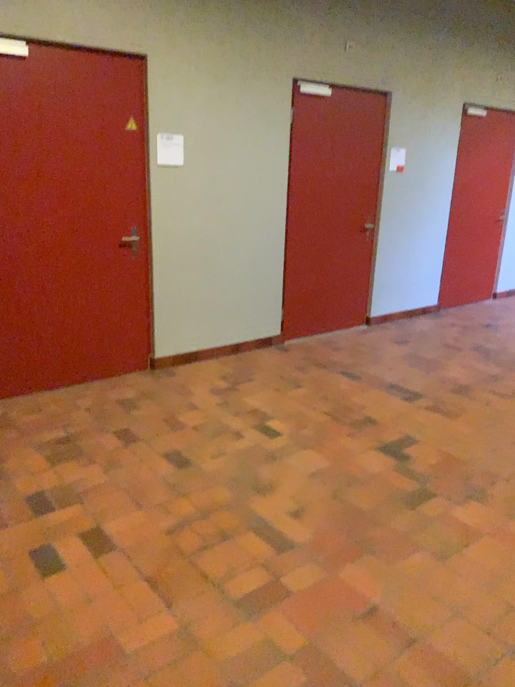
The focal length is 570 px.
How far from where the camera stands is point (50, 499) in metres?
2.64

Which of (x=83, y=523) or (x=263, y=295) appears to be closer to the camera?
(x=83, y=523)

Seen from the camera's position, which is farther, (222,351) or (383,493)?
(222,351)

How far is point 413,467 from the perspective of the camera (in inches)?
122

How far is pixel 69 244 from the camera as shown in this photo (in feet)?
12.4

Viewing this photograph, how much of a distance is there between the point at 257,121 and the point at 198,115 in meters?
0.54

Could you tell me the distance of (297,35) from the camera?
4441mm

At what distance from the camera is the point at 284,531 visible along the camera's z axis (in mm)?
2451

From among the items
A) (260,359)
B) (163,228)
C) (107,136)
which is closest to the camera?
(107,136)

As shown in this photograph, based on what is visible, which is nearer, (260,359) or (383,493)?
(383,493)

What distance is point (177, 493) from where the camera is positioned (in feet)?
8.89

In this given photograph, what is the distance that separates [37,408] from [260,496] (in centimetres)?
175

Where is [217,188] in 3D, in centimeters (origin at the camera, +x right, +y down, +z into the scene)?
(-30, -113, 436)

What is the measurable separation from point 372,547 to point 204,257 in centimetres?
268

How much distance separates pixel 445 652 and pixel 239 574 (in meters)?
0.77

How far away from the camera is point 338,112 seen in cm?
489

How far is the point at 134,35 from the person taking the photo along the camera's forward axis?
3.68 metres

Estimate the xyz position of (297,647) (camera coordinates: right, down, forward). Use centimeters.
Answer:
(13, 101, 187)

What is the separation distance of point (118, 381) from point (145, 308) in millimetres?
567

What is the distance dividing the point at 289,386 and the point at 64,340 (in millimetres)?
1593

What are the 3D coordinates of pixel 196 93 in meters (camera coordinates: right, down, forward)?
(-0.43, -1.71, 4.05)

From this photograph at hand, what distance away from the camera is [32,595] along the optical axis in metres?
2.06

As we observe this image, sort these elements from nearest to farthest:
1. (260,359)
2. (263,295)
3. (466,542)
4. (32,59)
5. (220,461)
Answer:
(466,542)
(220,461)
(32,59)
(260,359)
(263,295)
